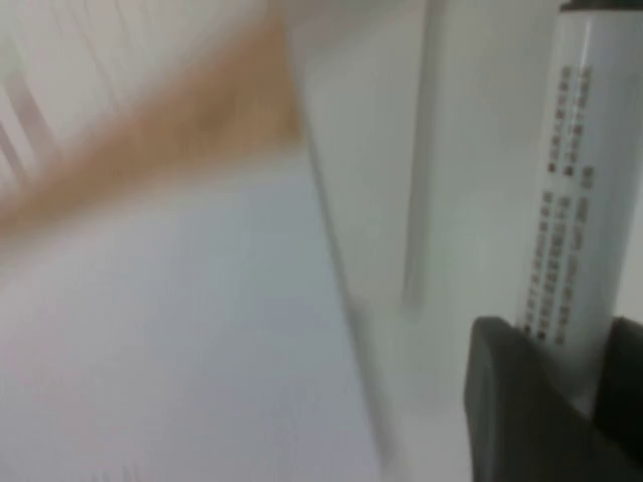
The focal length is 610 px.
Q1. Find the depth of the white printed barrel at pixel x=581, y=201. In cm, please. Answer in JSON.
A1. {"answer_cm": 9.4}

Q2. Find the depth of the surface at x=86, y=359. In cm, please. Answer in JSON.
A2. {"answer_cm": 22.8}

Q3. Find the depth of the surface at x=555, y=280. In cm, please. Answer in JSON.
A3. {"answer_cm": 9.9}

